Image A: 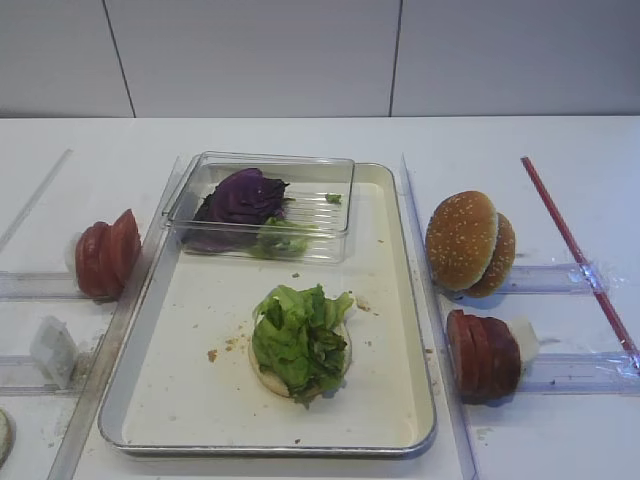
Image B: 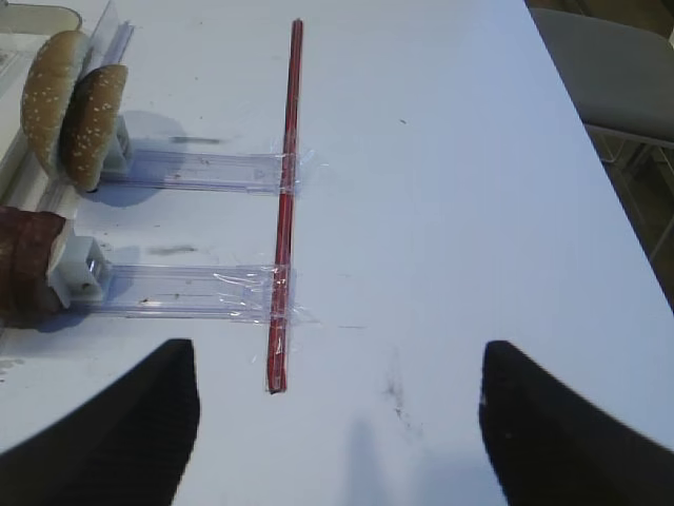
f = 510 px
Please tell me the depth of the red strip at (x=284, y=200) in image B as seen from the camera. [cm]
38.8
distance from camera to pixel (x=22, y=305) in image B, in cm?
27.6
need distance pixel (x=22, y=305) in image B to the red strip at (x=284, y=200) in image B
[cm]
18.1
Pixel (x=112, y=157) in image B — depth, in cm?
36.6
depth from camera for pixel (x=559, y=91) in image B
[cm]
50.6
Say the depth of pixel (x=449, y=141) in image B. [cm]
44.6
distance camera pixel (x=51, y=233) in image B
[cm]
28.6
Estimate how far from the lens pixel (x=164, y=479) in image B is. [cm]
10.1
